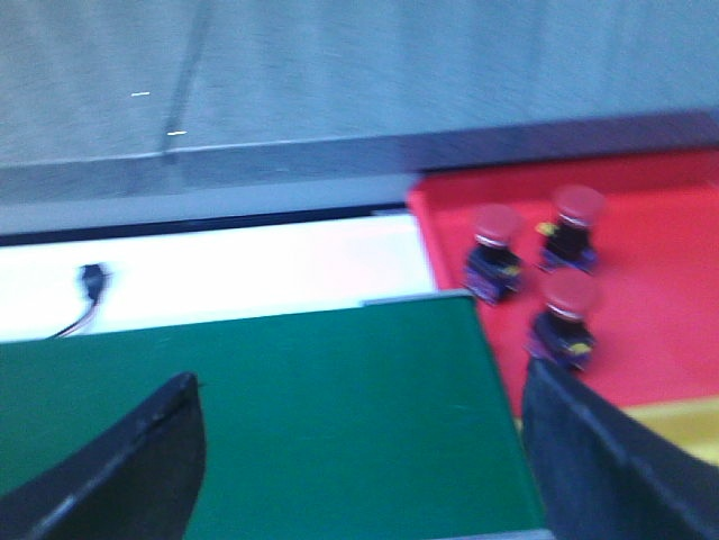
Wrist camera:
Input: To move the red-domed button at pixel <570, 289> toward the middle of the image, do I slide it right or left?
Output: left
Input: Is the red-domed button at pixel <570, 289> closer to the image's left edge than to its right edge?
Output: no
